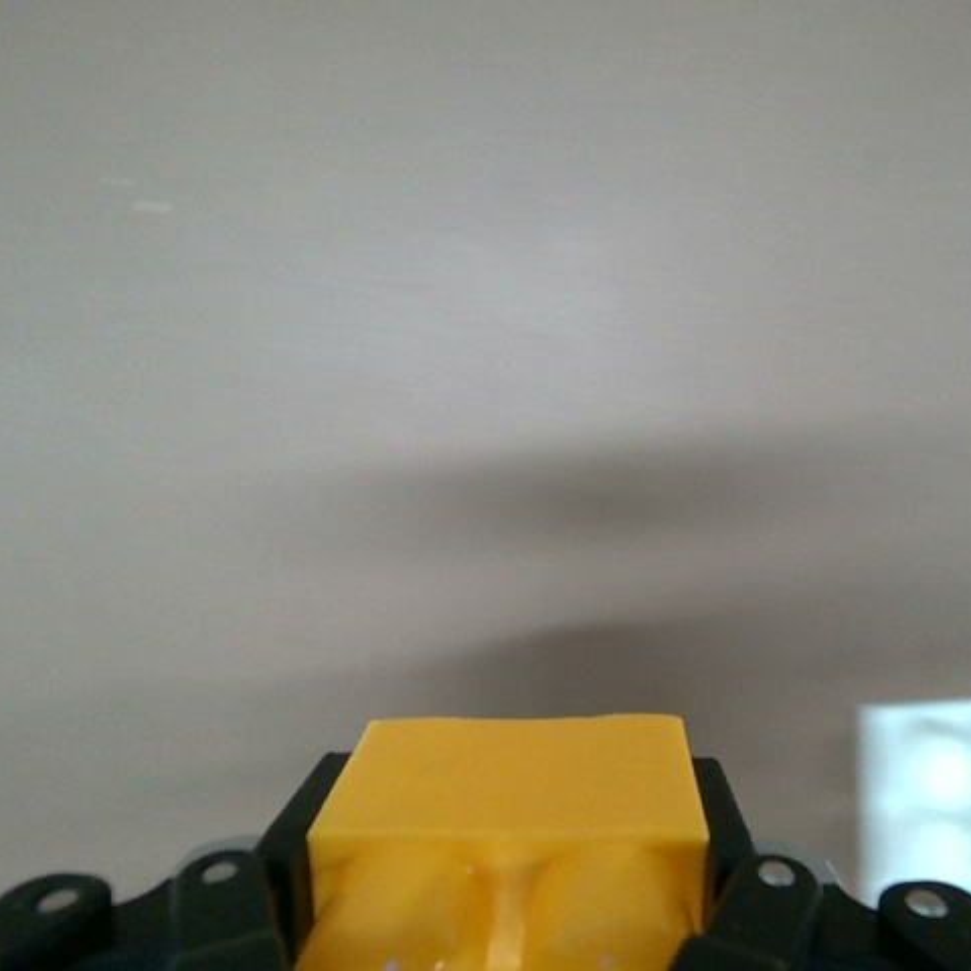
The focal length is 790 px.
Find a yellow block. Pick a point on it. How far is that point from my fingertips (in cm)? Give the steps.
Where the fingertips would meet: at (521, 790), depth: about 16.4 cm
Yellow block: at (476, 844), depth: about 11.9 cm
Ahead = object depth - fingertip depth = 11.9 - 16.4 = -4.5 cm
Right of the fingertips: about -0.4 cm
Down from the fingertips: about -0.9 cm
Distance = sqrt(ahead^2 + right^2 + down^2) = sqrt((-4.5)^2 + (-0.4)^2 + (-0.9)^2) = 4.6 cm
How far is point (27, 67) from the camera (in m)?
0.240
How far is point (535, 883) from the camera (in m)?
0.117
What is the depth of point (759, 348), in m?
0.257
